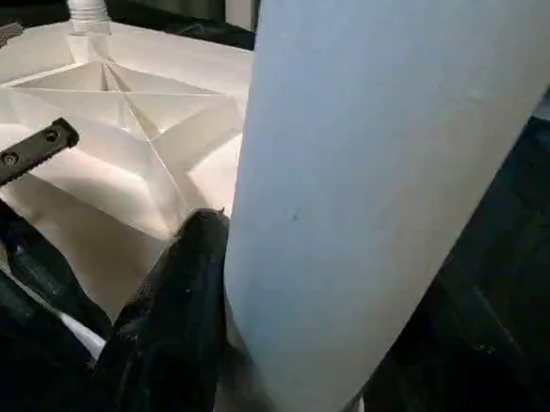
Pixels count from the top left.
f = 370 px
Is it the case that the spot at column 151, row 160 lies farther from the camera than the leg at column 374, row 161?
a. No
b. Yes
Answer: b
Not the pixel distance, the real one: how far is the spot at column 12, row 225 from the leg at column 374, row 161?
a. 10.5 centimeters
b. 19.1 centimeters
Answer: b
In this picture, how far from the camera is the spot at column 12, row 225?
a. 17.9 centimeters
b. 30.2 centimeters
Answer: a
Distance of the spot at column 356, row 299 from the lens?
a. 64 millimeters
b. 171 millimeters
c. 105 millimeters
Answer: a
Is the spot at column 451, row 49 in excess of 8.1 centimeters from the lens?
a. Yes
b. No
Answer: b
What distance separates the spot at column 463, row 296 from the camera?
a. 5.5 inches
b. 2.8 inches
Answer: b
